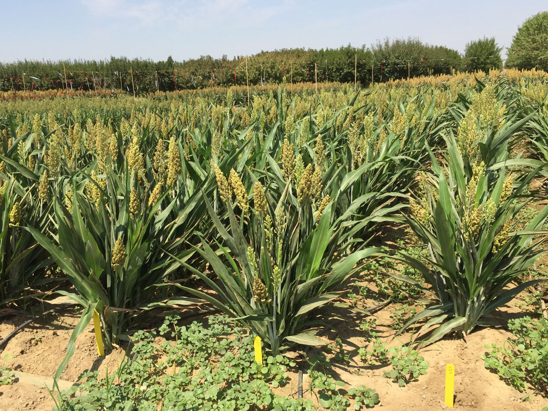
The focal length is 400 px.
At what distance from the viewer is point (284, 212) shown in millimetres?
2223

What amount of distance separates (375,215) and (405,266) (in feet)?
2.23

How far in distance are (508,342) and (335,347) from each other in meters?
0.95

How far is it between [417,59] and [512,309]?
32144 millimetres

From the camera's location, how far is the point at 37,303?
281cm

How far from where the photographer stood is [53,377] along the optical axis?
2.22 m

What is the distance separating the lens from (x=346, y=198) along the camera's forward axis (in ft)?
10.3

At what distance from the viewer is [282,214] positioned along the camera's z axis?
1.90m

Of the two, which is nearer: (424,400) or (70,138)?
(424,400)

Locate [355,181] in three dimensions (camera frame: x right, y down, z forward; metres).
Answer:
(0.67, -0.20, 3.29)

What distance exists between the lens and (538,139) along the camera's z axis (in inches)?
221

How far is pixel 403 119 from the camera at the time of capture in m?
4.05

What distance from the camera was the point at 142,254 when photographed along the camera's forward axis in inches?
86.0

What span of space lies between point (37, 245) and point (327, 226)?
1935 mm

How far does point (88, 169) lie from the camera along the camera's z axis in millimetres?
3245

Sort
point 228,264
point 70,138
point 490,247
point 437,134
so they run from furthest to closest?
1. point 437,134
2. point 70,138
3. point 228,264
4. point 490,247

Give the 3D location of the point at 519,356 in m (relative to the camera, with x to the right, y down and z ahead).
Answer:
(1.24, 0.77, 2.05)

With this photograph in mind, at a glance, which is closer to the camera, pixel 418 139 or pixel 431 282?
pixel 431 282

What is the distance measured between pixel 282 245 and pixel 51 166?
1856 millimetres

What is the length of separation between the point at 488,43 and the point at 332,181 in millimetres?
38293

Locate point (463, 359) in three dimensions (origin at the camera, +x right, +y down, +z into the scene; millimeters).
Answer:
(1039, 845, 2215)

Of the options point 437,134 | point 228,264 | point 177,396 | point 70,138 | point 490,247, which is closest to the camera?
point 177,396

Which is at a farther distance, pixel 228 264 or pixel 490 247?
pixel 228 264
